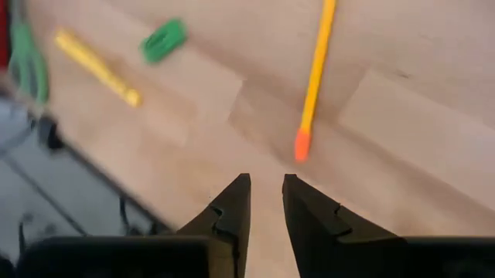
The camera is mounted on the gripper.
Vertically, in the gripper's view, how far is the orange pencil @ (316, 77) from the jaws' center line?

3.6 cm up

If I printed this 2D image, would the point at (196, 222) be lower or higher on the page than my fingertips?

lower

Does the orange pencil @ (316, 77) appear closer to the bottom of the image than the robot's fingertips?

no

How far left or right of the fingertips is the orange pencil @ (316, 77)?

4.0 cm right

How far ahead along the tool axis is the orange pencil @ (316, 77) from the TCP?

8.5 cm

